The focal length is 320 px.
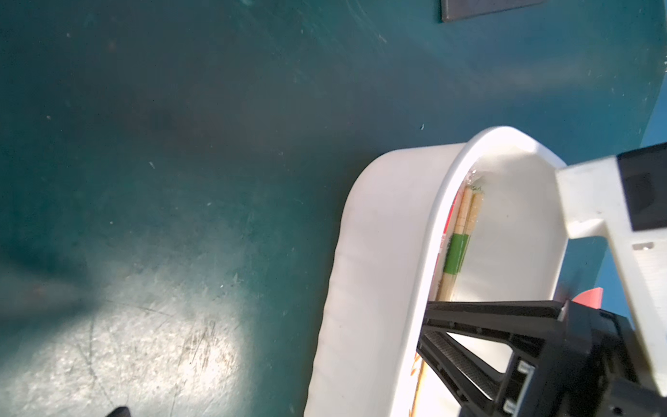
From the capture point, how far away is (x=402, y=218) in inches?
5.33

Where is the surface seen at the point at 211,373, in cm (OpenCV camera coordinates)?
(-5.7, 7.2, 14.2)

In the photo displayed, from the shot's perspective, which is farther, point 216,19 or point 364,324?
point 364,324

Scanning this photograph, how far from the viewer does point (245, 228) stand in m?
0.140

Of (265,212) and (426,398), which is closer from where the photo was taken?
(265,212)

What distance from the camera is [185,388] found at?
135 mm

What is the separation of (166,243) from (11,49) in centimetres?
7.1

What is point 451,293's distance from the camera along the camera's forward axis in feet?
0.762

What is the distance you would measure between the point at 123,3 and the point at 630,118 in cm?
65.1

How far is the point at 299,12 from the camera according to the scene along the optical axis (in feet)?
0.456

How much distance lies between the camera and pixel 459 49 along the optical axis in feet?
0.719

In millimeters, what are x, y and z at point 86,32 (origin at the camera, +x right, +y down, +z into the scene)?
(-76, -51, 92)

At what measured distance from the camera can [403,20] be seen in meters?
0.181

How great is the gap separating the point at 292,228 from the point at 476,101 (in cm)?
16.9

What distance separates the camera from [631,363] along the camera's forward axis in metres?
0.156

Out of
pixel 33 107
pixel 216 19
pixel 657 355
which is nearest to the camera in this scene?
pixel 33 107

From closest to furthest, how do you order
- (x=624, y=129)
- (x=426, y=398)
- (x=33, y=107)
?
(x=33, y=107) → (x=426, y=398) → (x=624, y=129)

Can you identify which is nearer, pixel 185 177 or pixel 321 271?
pixel 185 177

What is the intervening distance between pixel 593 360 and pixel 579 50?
0.979ft

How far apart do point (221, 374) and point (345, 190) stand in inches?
4.17

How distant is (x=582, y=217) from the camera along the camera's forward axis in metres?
0.152

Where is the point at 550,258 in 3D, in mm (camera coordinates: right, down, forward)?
(138, 30, 225)

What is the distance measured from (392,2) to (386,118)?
54 mm
